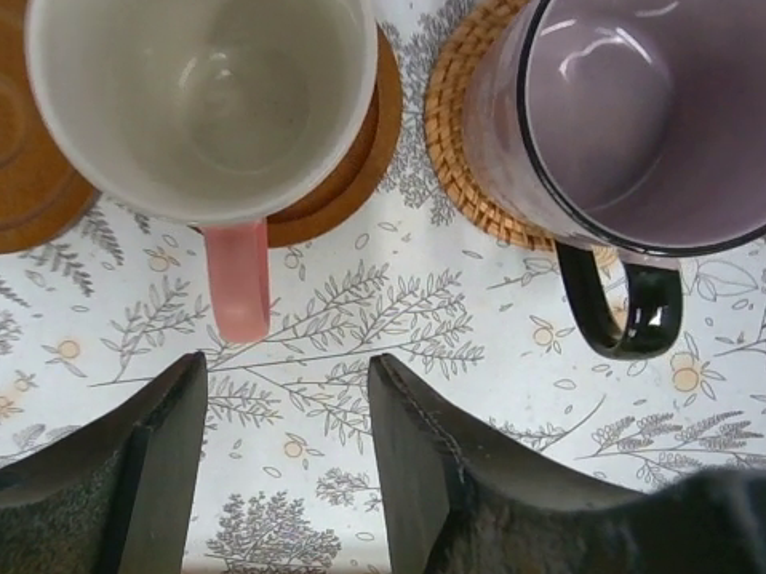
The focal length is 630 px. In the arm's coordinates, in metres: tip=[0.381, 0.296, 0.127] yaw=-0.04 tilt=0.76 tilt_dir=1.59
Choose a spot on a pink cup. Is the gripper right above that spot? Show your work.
Pink cup: pixel (200, 35)
Where the gripper would land: (306, 303)
Gap right in the image: about -0.037 m
Gap up in the image: about 0.102 m
Image right, in the arm's axes = (cos(yaw), sin(yaw)) = (cos(-0.04), sin(-0.04)) = (0.999, -0.040)
Image up, in the arm's axes = (-sin(yaw), cos(yaw)) = (0.040, 0.999)
Move = gap right * image right + gap up * image up = -0.037 * (0.999, -0.040) + 0.102 * (0.040, 0.999) = (-0.033, 0.103) m
Target = tip + move = (0.381, 0.296) + (-0.033, 0.103) = (0.348, 0.399) m
Distance to move = sqrt((-0.033)^2 + 0.103^2) = 0.108 m
Lined up (within 0.02 m)? 0.108 >= 0.02, so no
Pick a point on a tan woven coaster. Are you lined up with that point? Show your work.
Tan woven coaster: pixel (488, 19)
Where the gripper would land: (306, 303)
Gap right in the image: about 0.071 m
Gap up in the image: about 0.112 m
Image right, in the arm's axes = (cos(yaw), sin(yaw)) = (cos(-0.04), sin(-0.04)) = (0.999, -0.040)
Image up, in the arm's axes = (-sin(yaw), cos(yaw)) = (0.040, 0.999)
Move = gap right * image right + gap up * image up = 0.071 * (0.999, -0.040) + 0.112 * (0.040, 0.999) = (0.075, 0.109) m
Target = tip + move = (0.381, 0.296) + (0.075, 0.109) = (0.456, 0.405) m
Distance to move = sqrt(0.075^2 + 0.109^2) = 0.132 m
Lined up (within 0.02 m)? 0.132 >= 0.02, so no
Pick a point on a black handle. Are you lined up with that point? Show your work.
Black handle: pixel (653, 328)
Where the gripper would land: (306, 303)
Gap right in the image: about 0.103 m
Gap up in the image: about 0.005 m (measured in the arm's xy plane; from this camera angle, the point appears below the landing spot)
Image right, in the arm's axes = (cos(yaw), sin(yaw)) = (cos(-0.04), sin(-0.04)) = (0.999, -0.040)
Image up, in the arm's axes = (-sin(yaw), cos(yaw)) = (0.040, 0.999)
Move = gap right * image right + gap up * image up = 0.103 * (0.999, -0.040) + 0.005 * (0.040, 0.999) = (0.103, 0.001) m
Target = tip + move = (0.381, 0.296) + (0.103, 0.001) = (0.484, 0.297) m
Distance to move = sqrt(0.103^2 + 0.001^2) = 0.103 m
Lined up (within 0.02 m)? 0.103 >= 0.02, so no
